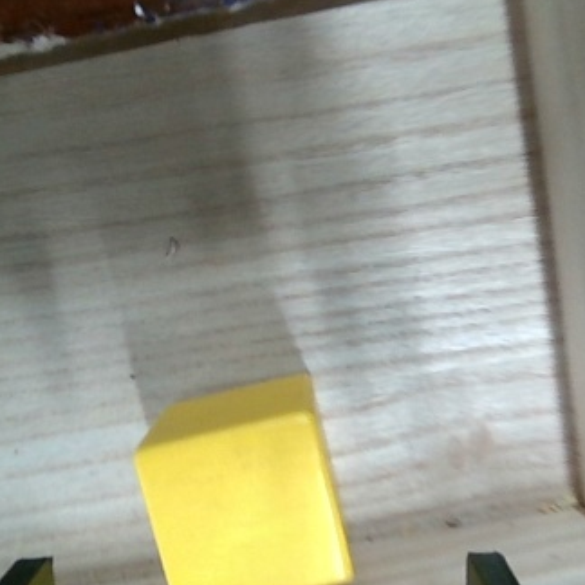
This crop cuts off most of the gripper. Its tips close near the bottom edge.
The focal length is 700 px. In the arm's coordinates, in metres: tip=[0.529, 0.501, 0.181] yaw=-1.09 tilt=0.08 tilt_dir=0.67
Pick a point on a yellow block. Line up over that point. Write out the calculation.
Yellow block: at (233, 468)
Going straight down, the gripper lands at: (267, 537)
Error right in the picture ≈ -0.009 m
Error up in the picture ≈ 0.018 m
Picture right, in the arm's axes = (cos(yaw), sin(yaw)) = (cos(-1.09), sin(-1.09)) = (0.462, -0.887)
Picture up, in the arm's axes = (-sin(yaw), cos(yaw)) = (0.887, 0.462)
Move = error right × picture right + error up × picture up = -0.009 × (0.462, -0.887) + 0.018 × (0.887, 0.462) = (0.012, 0.016) m
Goal = tip + move = (0.529, 0.501) + (0.012, 0.016) = (0.541, 0.517) m
Distance to move = √(0.012² + 0.016²) = 0.02000 m
Lined up already (within 0.02 m)? 0.02000 ≥ 0.02, so no
